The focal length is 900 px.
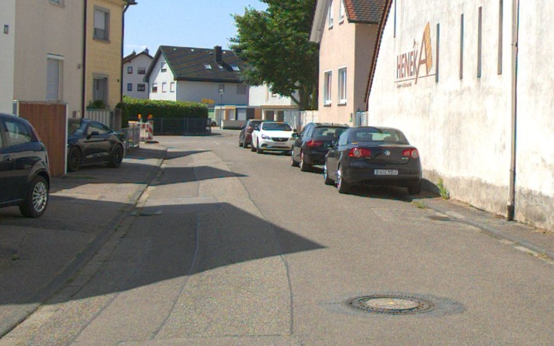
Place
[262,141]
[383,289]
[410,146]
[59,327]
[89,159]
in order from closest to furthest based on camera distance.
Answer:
[59,327] → [383,289] → [410,146] → [89,159] → [262,141]

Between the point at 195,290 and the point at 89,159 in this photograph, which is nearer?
the point at 195,290

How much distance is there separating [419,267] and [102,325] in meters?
3.48

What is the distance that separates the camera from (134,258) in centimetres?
1067

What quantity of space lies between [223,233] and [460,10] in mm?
7814

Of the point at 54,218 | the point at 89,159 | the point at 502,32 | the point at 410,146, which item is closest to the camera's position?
the point at 54,218

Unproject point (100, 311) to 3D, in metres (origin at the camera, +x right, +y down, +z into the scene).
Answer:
(-1.46, 1.10, 7.87)

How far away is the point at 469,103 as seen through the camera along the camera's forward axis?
674 inches

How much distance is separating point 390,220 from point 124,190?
7521mm

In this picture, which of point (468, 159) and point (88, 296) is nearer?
point (88, 296)

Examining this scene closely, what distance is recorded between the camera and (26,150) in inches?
524

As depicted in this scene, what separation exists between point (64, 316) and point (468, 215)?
355 inches

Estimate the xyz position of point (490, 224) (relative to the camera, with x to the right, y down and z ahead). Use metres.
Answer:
(3.29, 0.77, 13.78)

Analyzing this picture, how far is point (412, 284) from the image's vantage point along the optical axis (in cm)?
834

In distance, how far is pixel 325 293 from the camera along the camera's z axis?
313 inches

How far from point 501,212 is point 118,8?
104 feet

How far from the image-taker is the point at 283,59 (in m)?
49.3

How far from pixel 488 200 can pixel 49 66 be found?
17168 mm

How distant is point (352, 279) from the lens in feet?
28.4

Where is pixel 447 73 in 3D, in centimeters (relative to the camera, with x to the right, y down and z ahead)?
(358, -199, 1877)

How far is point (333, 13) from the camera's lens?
37961mm

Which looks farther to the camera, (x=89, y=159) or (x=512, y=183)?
(x=89, y=159)

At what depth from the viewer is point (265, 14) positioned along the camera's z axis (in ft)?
169
